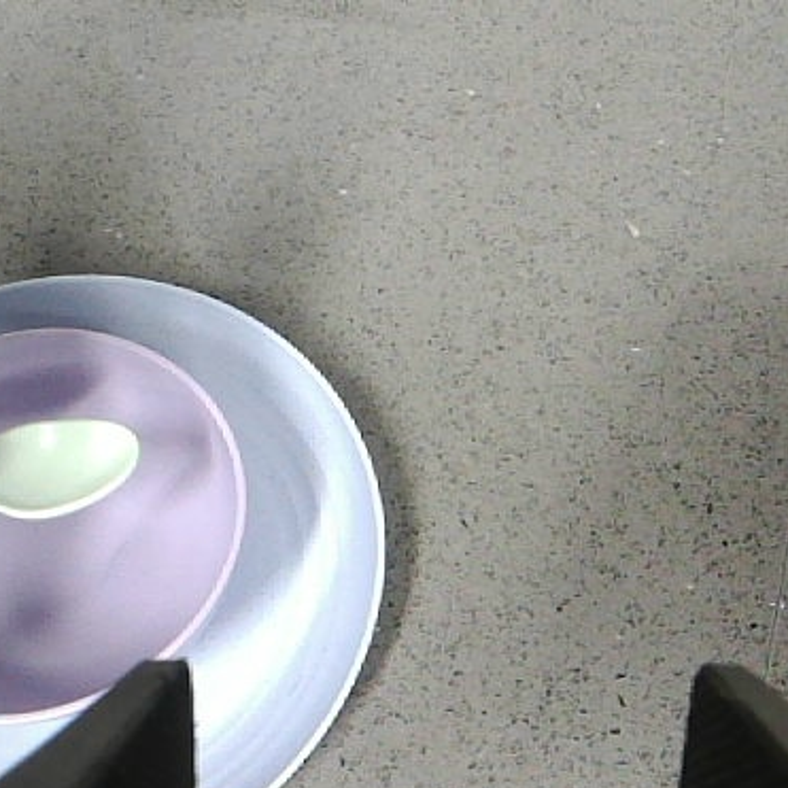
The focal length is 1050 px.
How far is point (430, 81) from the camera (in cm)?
50.9
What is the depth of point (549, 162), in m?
0.489
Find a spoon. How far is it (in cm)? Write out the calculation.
Location: (45, 468)
Edge pixels: (21, 425), (52, 518)
Size in the image = √((52 - 21)² + (518 - 425)²) = 98 px
True size ≈ 3.3 cm
Distance from the camera = focal length · true size / size in the image = 1050 · 3.3 / 98 = 35.4 cm
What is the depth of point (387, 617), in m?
0.392
